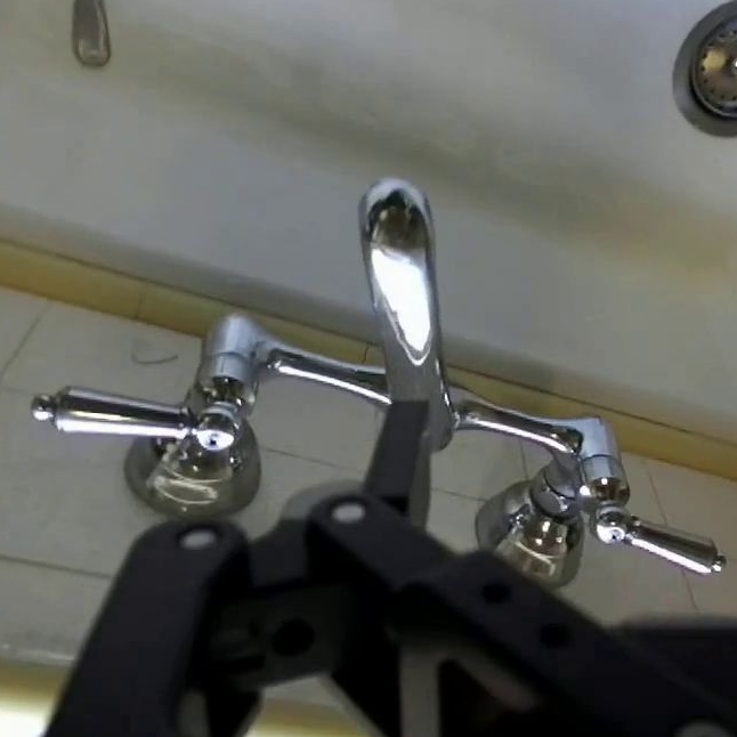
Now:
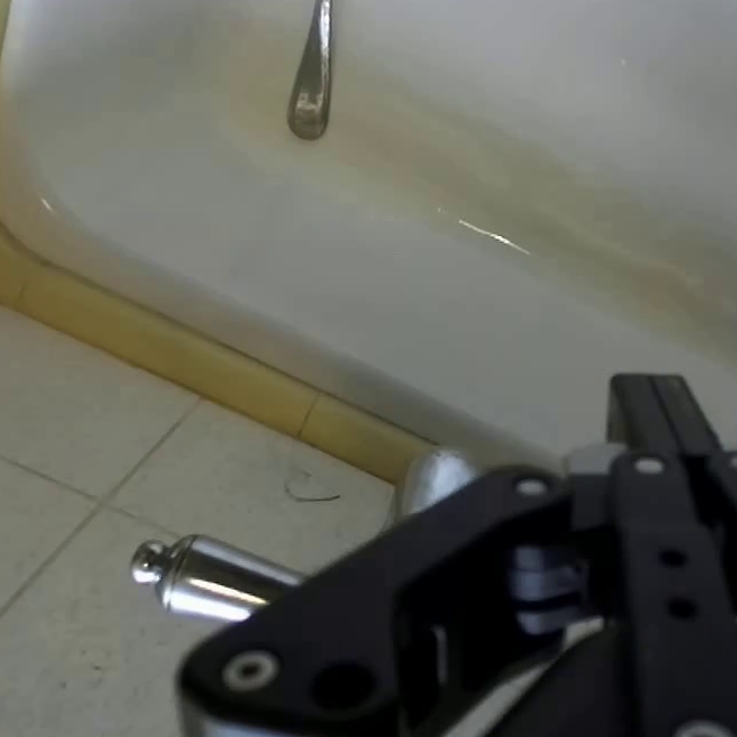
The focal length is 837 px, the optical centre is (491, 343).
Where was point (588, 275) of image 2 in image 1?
[359, 155]
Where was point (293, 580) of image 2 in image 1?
[136, 401]
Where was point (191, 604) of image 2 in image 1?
[76, 426]
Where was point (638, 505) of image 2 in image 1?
on the gripper
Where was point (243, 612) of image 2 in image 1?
[108, 424]
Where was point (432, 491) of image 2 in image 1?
[225, 343]
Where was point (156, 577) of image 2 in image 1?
[50, 415]
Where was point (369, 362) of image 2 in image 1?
[182, 252]
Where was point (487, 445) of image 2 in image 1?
[288, 303]
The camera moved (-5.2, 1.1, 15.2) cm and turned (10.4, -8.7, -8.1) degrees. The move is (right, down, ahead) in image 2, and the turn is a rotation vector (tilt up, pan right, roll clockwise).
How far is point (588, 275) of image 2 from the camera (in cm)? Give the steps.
Same point in image 1: (359, 155)
Lens distortion: small
Without the rotation = (359, 155) rotated by (-10.4, 8.7, 8.1) degrees = (505, 304)
Shift in x = 505 − 588 = -83 px
Pixels from centre = 505 − 491 = 14 px
Depth = (focal length × move right − pixels from centre × move ahead) / shift = (837 × (-5.2) − 14 × 15.2) / (-83) = (-4352.4 − 212.8) / (-83) = -4565.2 / (-83) = 55.0 cm
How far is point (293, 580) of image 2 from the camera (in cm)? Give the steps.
Same point in image 1: (136, 401)
Lens distortion: small
Without the rotation = (136, 401) rotated by (-10.4, 8.7, 8.1) degrees = (256, 509)
Shift in y = 509 − 580 = -71 px
Pixels from centre = 509 − 343 = 166 px
Depth = (focal length × move down − pixels from centre × move ahead) / shift = (837 × 1.1 − 166 × 15.2) / (-71) = (920.7 − 2523.2) / (-71) = -1602.5 / (-71) = 22.6 cm
